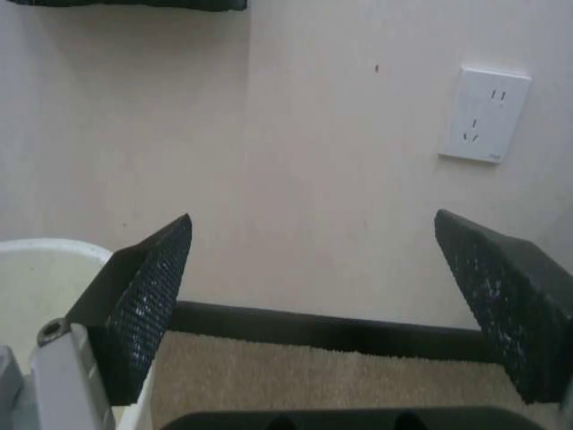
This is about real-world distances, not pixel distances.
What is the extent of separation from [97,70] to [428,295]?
577mm

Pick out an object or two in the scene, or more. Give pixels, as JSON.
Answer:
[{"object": "bin", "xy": [42, 269]}]

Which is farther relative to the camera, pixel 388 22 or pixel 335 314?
pixel 335 314

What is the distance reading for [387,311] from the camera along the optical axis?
0.524 meters

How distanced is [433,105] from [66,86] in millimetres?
504

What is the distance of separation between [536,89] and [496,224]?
15.3 cm

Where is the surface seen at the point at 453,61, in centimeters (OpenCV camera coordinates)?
(21.2, -14.6, 36.6)

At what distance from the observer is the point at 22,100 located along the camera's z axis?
1.344 feet

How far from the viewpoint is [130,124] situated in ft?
1.366

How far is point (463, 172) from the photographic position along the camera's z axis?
0.419m

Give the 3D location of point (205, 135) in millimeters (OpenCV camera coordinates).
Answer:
(-118, -85, 418)

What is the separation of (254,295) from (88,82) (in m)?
0.353

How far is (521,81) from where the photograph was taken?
36.9cm

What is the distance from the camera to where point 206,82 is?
389 mm

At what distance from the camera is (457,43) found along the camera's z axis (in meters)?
0.357

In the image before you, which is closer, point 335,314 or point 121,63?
point 121,63

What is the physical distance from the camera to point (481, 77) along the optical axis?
370 mm
